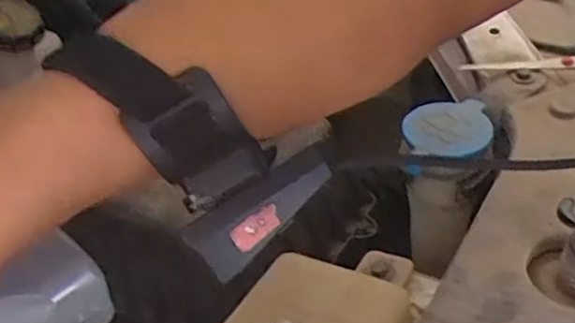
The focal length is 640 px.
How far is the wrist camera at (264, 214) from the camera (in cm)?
27.0
